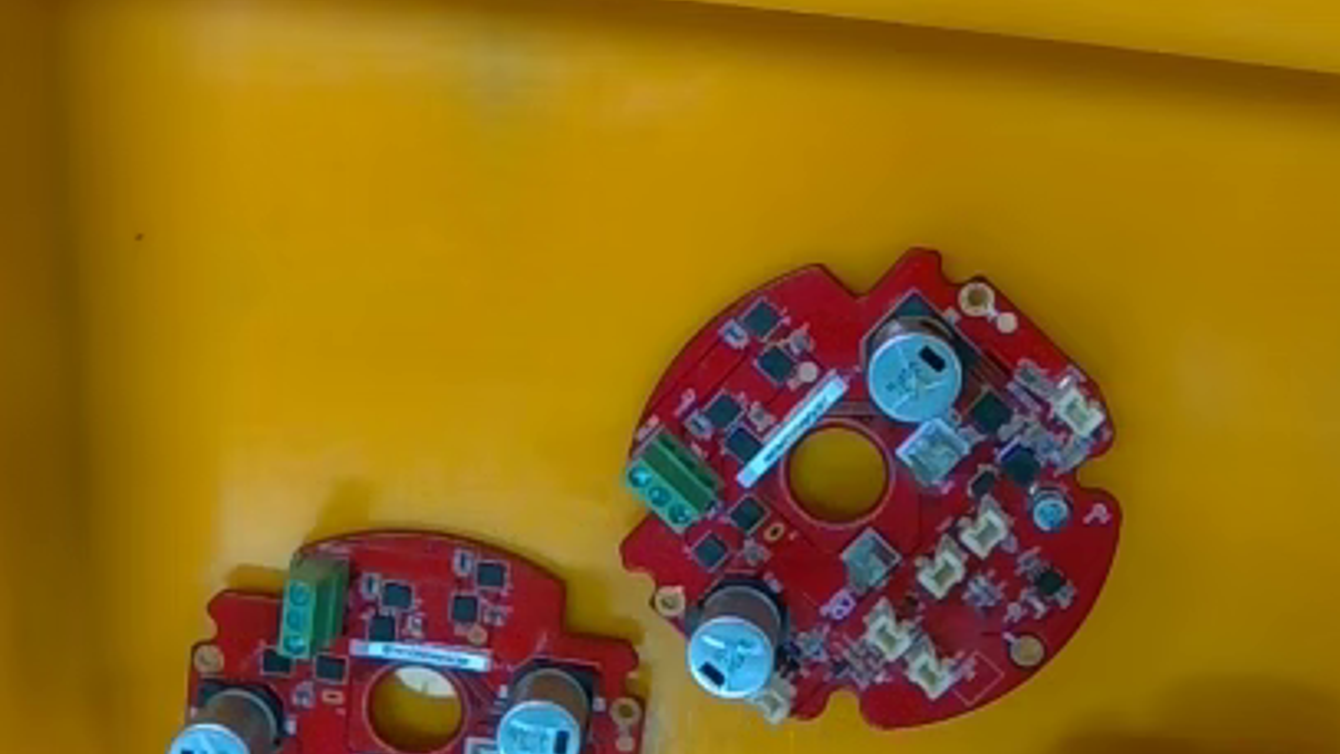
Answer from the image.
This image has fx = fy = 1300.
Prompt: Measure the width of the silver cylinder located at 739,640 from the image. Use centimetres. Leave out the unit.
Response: 1.6

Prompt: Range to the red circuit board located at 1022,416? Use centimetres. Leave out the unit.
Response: 23.7

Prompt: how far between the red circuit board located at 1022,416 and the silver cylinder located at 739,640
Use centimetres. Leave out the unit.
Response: 6.6

